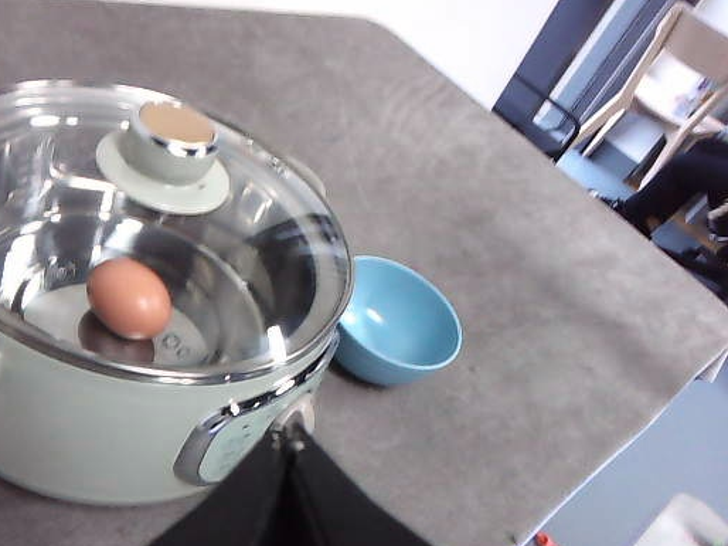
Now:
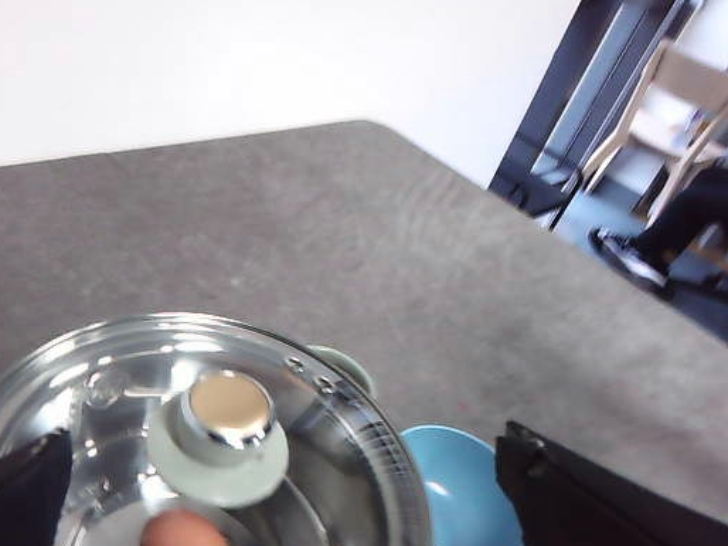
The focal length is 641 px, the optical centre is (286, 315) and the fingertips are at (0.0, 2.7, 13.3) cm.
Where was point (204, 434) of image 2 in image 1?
[149, 138]
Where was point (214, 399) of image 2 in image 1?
[163, 120]
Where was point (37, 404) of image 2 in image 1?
[4, 136]
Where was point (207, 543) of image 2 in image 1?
[150, 287]
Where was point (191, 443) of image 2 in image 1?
[138, 151]
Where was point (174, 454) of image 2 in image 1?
[126, 170]
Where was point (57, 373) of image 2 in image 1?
[26, 117]
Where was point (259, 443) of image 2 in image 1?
[201, 161]
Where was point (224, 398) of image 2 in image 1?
[172, 122]
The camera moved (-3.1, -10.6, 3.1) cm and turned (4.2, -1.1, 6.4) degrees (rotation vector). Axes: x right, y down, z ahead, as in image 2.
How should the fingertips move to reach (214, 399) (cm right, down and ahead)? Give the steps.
Match in image 1: (163, 120)
Lens distortion: small
Corrected for the turn = (163, 120) rotated by (-4.2, 1.1, -6.4) degrees = (160, 185)
Disparity in y = 185 - 399 = -214 px
Pixels from centre = 185 - 315 = -130 px
Depth = (focal length * move down - pixels from centre * move ahead) / disparity = (641 * (-10.6) - (-130) * 3.1) / (-214) = (-6794.6 - (-403)) / (-214) = -6391.6 / (-214) = 29.9 cm
Right of the camera = (x - centre x) * depth / focal length = (214 - 286) * 29.9 / 641 = -3.4 cm
Down from the camera = (y - centre y) * depth / focal length = (399 - 315) * 29.9 / 641 = 3.9 cm
Offset = (right, down, depth) - fingertips = (-3.4, 3.9, 29.9) - (0.0, 2.7, 13.3) = (-3.4, 1.2, 16.6) cm
Between the fingers? no
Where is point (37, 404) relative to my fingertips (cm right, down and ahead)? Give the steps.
Match in image 1: (4, 136)
Lens distortion: small
Corrected for the turn = (4, 136) rotated by (-4.2, 1.1, -6.4) degrees = (8, 218)
Disparity in y = 218 - 404 = -186 px
Pixels from centre = 218 - 315 = -97 px
Depth = (focal length * move down - pixels from centre * move ahead) / disparity = (641 * (-10.6) - (-97) * 3.1) / (-186) = (-6794.6 - (-300.7)) / (-186) = -6493.9 / (-186) = 34.9 cm
Right of the camera = (x - centre x) * depth / focal length = (37 - 286) * 34.9 / 641 = -13.6 cm
Down from the camera = (y - centre y) * depth / focal length = (404 - 315) * 34.9 / 641 = 4.8 cm
Offset = (right, down, depth) - fingertips = (-13.6, 4.8, 34.9) - (0.0, 2.7, 13.3) = (-13.6, 2.1, 21.6) cm
Between the fingers? no
